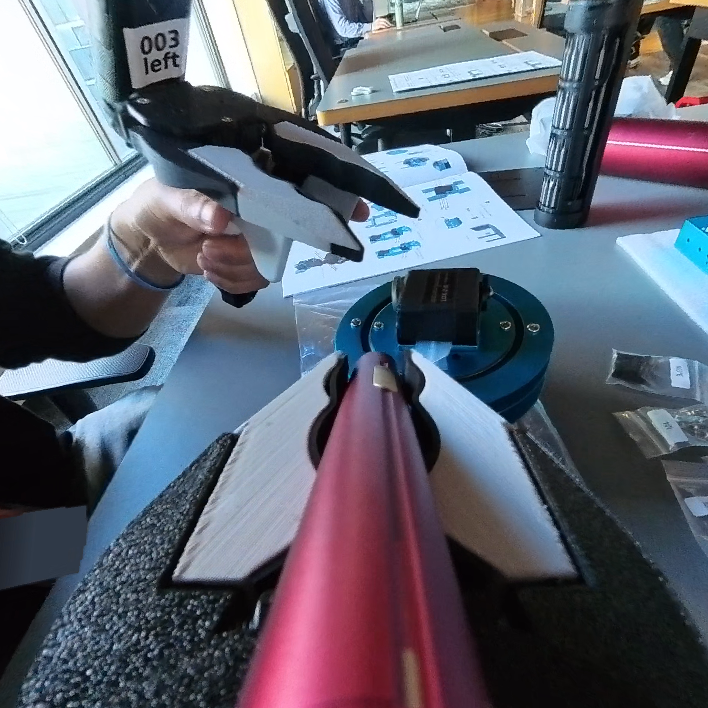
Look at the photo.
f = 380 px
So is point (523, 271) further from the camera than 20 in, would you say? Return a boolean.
False
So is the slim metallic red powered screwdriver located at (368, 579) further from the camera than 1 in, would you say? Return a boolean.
True
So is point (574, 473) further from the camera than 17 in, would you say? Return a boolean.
False
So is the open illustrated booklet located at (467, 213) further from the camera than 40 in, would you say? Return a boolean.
False
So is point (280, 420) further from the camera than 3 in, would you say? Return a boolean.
True
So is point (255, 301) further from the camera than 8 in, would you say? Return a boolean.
True
